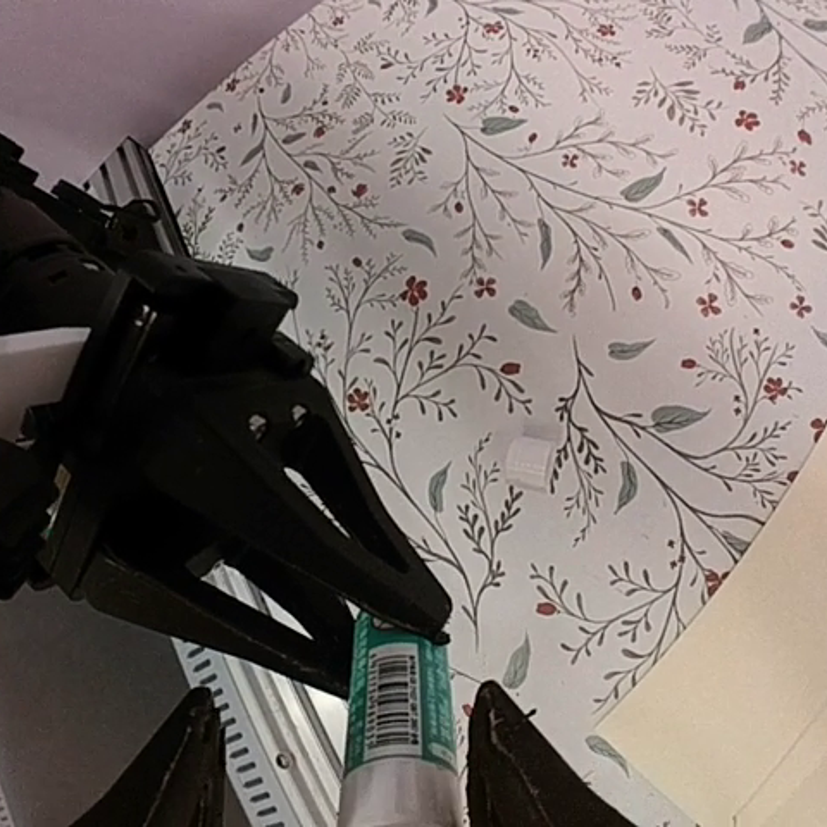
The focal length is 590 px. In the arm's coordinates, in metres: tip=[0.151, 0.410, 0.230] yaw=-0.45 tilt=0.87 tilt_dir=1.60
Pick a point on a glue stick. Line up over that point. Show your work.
Glue stick: pixel (398, 757)
Going straight down, the gripper lands at: (387, 693)
Offset right in the picture ≈ 0.006 m
Offset up in the picture ≈ -0.010 m
Picture right, in the arm's axes = (cos(yaw), sin(yaw)) = (cos(-0.45), sin(-0.45)) = (0.900, -0.435)
Picture up, in the arm's axes = (-sin(yaw), cos(yaw)) = (0.435, 0.900)
Move = offset right · picture right + offset up · picture up = 0.006 · (0.900, -0.435) + (-0.010) · (0.435, 0.900) = (0.001, -0.012) m
Target = tip + move = (0.151, 0.410) + (0.001, -0.012) = (0.152, 0.398) m
Length of the move = √(0.001² + (-0.012)²) = 0.012 m
Already lined up (within 0.02 m)? 0.012 < 0.02, so yes
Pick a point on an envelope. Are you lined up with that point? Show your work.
Envelope: pixel (755, 724)
Going straight down, the gripper lands at: (387, 693)
Offset right in the picture ≈ 0.109 m
Offset up in the picture ≈ -0.066 m
Picture right, in the arm's axes = (cos(yaw), sin(yaw)) = (cos(-0.45), sin(-0.45)) = (0.900, -0.435)
Picture up, in the arm's axes = (-sin(yaw), cos(yaw)) = (0.435, 0.900)
Move = offset right · picture right + offset up · picture up = 0.109 · (0.900, -0.435) + (-0.066) · (0.435, 0.900) = (0.069, -0.107) m
Target = tip + move = (0.151, 0.410) + (0.069, -0.107) = (0.220, 0.303) m
Length of the move = √(0.069² + (-0.107)²) = 0.127 m
Lined up (within 0.02 m)? 0.127 ≥ 0.02, so no
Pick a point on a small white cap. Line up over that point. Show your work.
Small white cap: pixel (529, 455)
Going straight down, the gripper lands at: (387, 693)
Offset right in the picture ≈ 0.000 m
Offset up in the picture ≈ 0.085 m
Picture right, in the arm's axes = (cos(yaw), sin(yaw)) = (cos(-0.45), sin(-0.45)) = (0.900, -0.435)
Picture up, in the arm's axes = (-sin(yaw), cos(yaw)) = (0.435, 0.900)
Move = offset right · picture right + offset up · picture up = 0.000 · (0.900, -0.435) + 0.085 · (0.435, 0.900) = (0.037, 0.077) m
Target = tip + move = (0.151, 0.410) + (0.037, 0.077) = (0.188, 0.487) m
Length of the move = √(0.037² + 0.077²) = 0.085 m
Already lined up (within 0.02 m)? 0.085 ≥ 0.02, so no
